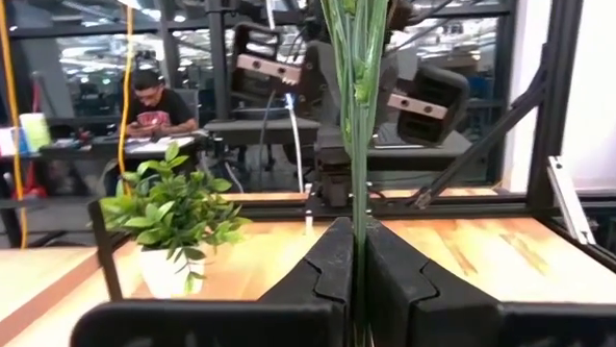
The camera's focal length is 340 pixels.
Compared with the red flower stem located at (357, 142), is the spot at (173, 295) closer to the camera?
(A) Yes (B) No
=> B
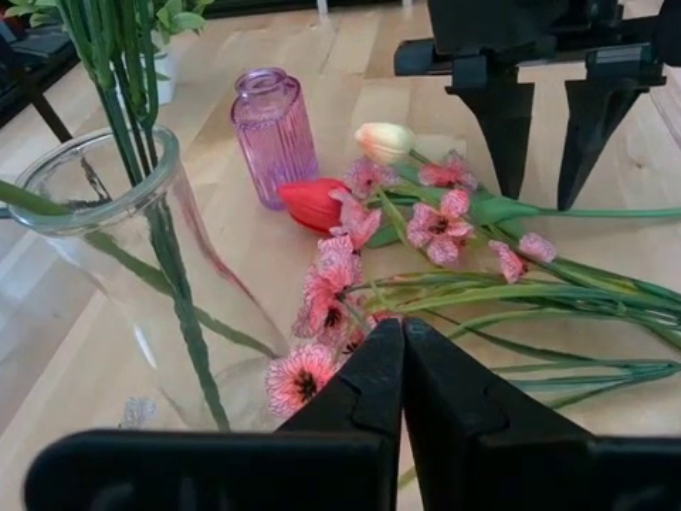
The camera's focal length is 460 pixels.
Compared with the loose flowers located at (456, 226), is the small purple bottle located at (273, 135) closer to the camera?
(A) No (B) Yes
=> A
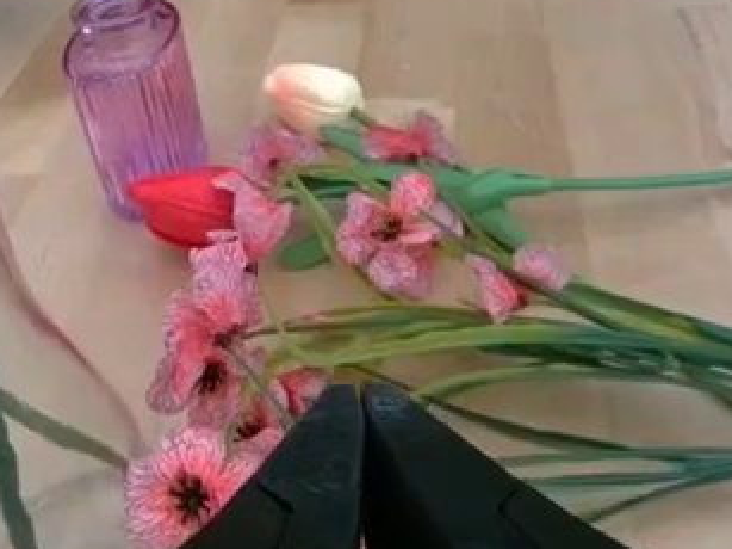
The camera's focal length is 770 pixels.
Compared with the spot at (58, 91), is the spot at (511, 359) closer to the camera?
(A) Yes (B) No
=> A
